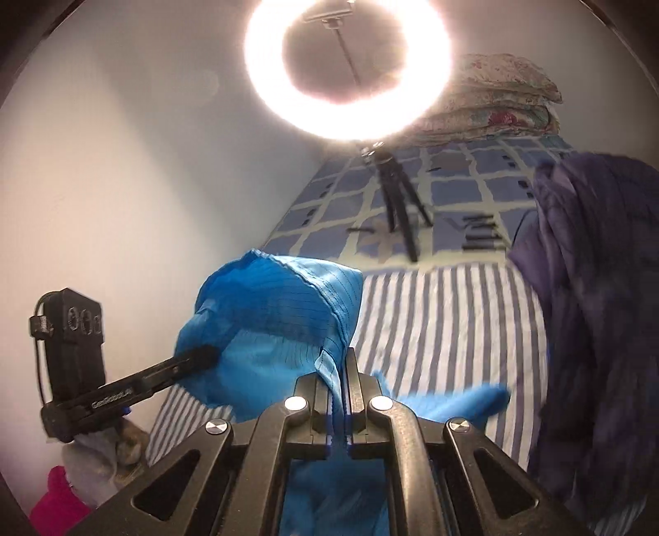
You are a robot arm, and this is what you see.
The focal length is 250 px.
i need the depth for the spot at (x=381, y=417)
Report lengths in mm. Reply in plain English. Close to 72 mm.
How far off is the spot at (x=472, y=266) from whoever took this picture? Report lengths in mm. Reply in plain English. Close to 348 mm.
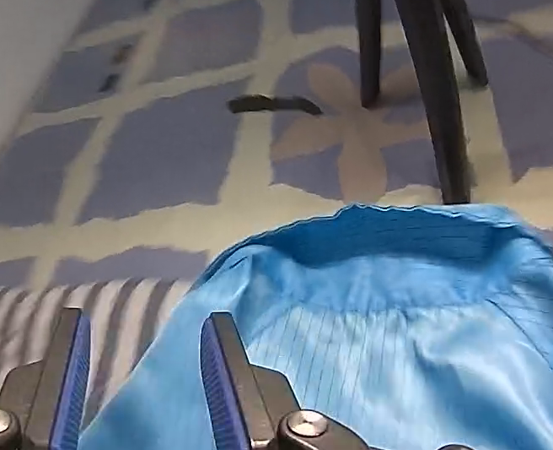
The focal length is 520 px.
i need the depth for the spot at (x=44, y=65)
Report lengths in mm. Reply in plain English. Close to 604 mm.
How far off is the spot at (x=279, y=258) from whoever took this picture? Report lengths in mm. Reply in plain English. Close to 246 mm.
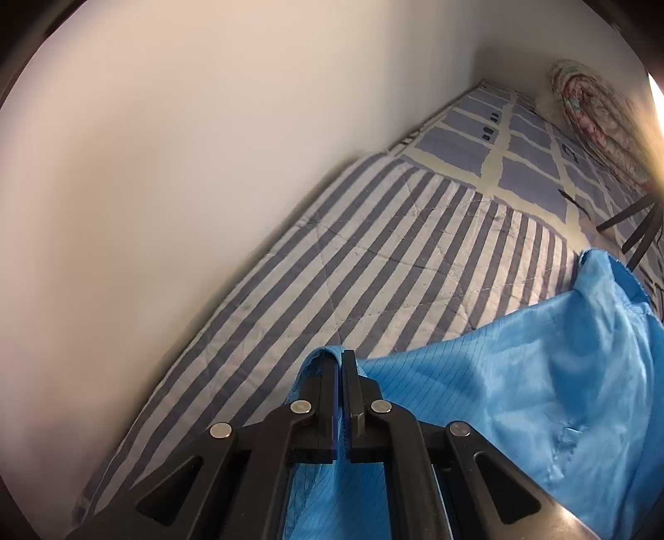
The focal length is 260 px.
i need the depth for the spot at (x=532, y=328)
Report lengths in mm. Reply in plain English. Close to 168 mm.
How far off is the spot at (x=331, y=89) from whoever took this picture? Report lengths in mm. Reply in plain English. Close to 225 mm.
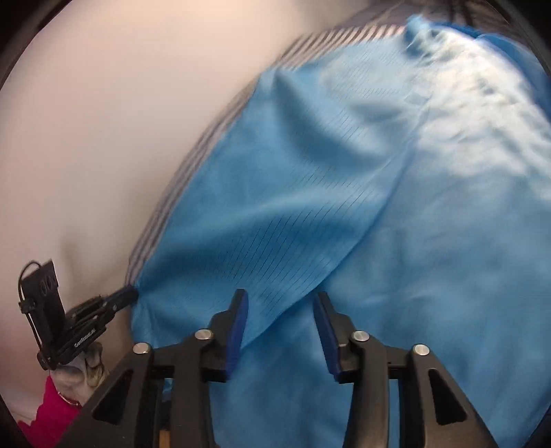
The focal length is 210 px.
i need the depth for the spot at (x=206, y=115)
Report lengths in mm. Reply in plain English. Close to 373 mm.
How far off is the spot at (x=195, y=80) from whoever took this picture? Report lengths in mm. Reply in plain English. Close to 319 mm.
